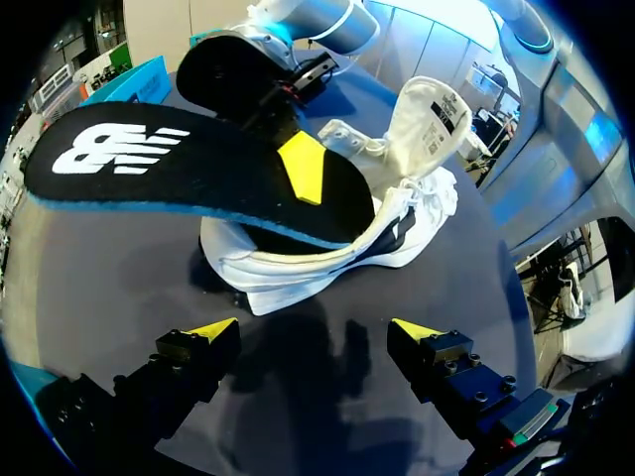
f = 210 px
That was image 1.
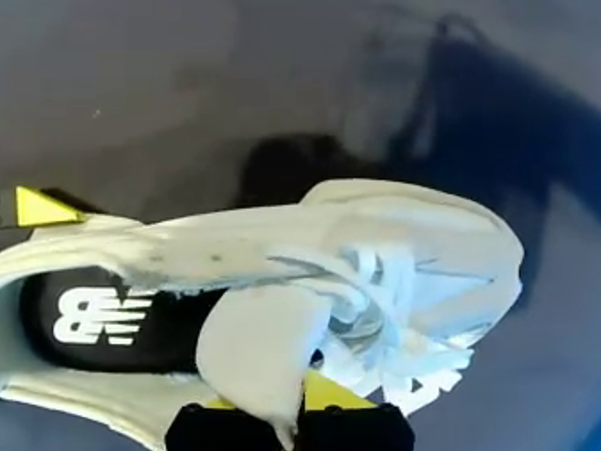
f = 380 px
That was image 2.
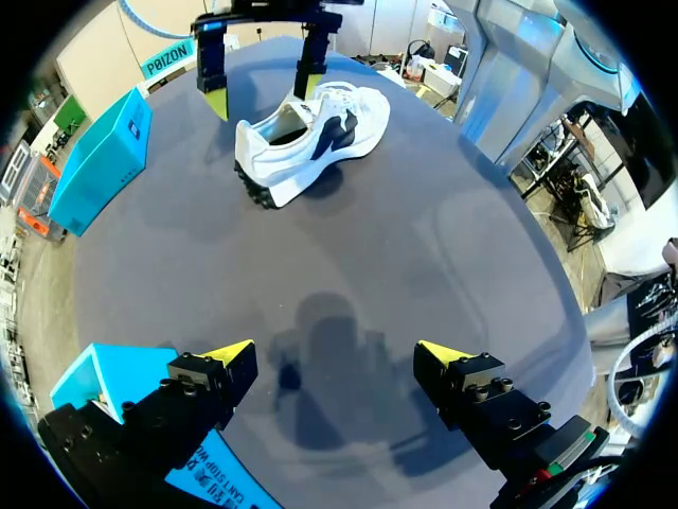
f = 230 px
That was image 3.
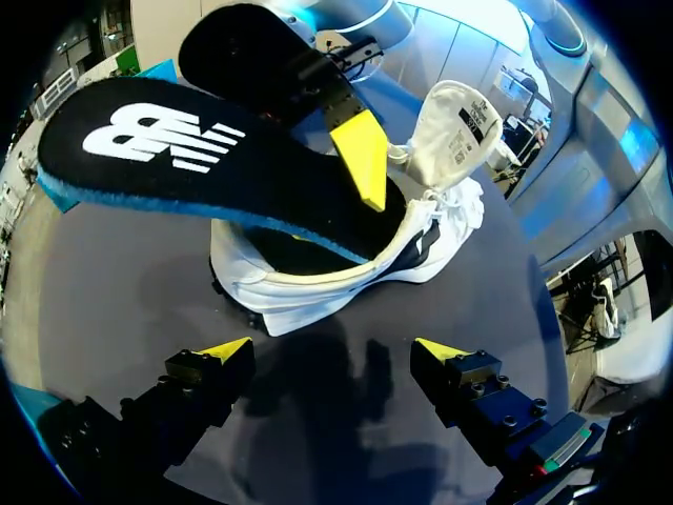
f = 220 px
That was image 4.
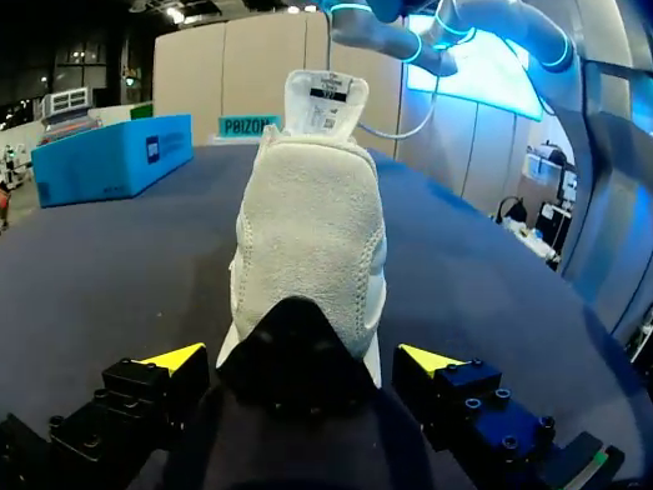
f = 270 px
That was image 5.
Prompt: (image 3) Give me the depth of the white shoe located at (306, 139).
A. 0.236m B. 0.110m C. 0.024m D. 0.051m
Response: A

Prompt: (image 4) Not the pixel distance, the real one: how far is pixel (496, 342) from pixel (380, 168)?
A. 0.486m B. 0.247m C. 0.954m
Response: B

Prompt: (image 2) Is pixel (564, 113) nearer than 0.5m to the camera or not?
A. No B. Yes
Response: B

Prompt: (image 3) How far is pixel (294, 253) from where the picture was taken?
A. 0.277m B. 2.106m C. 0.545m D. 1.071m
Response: A

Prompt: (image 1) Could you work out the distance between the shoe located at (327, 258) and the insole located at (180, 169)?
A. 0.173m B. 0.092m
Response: B

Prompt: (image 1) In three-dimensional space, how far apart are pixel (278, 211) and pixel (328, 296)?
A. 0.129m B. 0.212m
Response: A

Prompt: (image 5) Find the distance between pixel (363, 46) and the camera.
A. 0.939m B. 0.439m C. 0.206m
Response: B

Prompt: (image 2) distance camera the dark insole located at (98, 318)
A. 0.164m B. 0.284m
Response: A

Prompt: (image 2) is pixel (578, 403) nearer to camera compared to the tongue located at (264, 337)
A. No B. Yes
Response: A

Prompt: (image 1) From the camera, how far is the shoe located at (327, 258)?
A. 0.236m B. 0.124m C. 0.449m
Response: B

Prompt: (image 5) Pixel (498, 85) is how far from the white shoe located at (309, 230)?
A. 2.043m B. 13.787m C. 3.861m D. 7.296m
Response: A

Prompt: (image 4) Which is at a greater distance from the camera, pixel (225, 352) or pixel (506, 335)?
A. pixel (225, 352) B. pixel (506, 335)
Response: B

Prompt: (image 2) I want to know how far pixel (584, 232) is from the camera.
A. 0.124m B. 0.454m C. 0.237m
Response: C

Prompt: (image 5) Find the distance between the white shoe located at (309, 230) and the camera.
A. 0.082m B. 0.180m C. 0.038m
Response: A

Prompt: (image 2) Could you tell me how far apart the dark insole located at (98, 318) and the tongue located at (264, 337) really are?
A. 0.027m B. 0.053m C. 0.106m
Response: C

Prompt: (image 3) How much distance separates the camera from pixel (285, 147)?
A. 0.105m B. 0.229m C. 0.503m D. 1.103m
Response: B

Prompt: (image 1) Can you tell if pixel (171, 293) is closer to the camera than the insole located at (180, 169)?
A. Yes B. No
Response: B

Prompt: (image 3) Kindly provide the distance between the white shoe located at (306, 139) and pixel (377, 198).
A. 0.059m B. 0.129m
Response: B

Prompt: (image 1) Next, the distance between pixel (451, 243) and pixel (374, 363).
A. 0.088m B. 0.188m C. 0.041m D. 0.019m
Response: B

